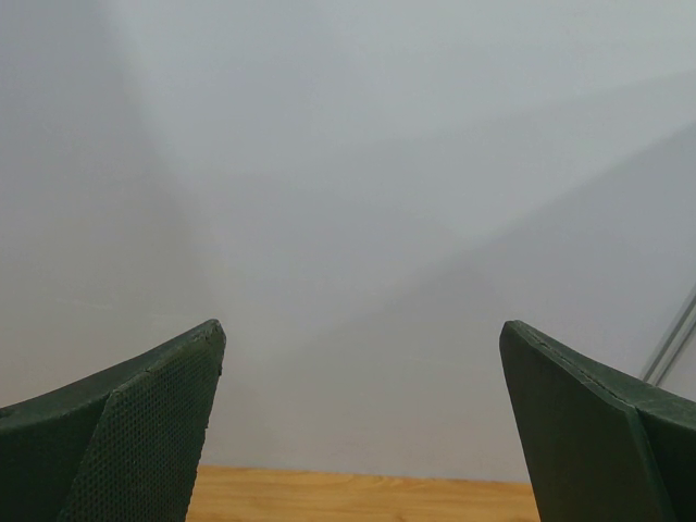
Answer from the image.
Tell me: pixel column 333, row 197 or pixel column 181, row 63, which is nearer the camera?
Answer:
Pixel column 181, row 63.
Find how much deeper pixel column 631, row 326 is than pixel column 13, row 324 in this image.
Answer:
Roughly 26.2 centimeters.
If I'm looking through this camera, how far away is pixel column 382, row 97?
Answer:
Roughly 56.1 centimeters.
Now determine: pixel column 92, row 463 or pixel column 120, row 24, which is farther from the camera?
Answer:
Pixel column 120, row 24.
